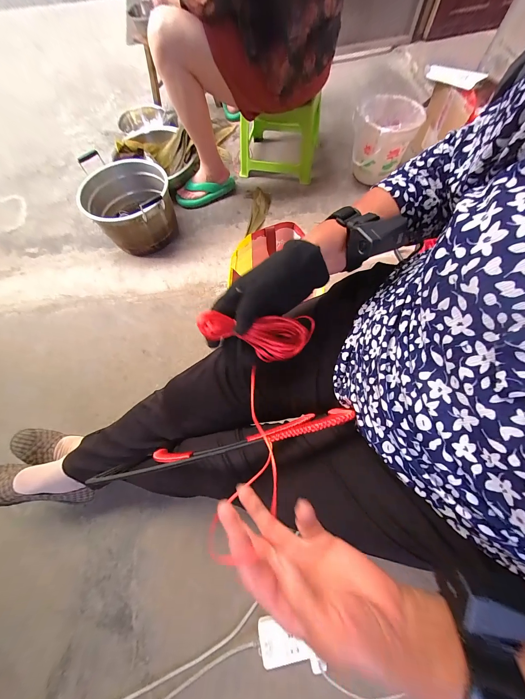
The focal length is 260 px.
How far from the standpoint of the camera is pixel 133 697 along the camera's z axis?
1.820 ft

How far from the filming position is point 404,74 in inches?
48.75

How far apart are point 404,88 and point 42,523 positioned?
86.04 inches

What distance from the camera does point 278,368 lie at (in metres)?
0.390

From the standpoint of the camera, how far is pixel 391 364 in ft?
0.815

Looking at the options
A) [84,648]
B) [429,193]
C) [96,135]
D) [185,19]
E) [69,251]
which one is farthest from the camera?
[96,135]

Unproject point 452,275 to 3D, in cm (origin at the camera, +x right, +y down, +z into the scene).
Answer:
(13.5, -5.2, 18.4)

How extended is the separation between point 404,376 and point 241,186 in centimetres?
119.3

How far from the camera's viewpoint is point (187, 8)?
0.716 metres

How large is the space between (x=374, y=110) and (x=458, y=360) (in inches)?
45.51

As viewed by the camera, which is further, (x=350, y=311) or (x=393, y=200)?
(x=350, y=311)

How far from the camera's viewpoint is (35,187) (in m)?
1.220

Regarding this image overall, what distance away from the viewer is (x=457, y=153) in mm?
268

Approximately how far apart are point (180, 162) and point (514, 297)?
52.57 inches

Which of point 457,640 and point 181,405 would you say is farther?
point 181,405

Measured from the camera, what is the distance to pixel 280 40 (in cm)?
69.4

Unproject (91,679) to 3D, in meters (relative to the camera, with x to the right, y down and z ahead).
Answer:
(-0.374, 0.720, 0.565)

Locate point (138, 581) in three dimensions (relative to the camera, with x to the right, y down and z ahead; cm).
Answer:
(-30.2, 56.6, 63.1)

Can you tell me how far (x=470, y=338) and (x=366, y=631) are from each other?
0.216m

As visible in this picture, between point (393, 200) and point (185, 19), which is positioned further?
point (185, 19)

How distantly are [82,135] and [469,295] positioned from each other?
1.893 m

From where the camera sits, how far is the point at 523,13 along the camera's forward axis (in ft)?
2.693

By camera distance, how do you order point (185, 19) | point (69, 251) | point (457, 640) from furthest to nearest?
point (69, 251), point (185, 19), point (457, 640)
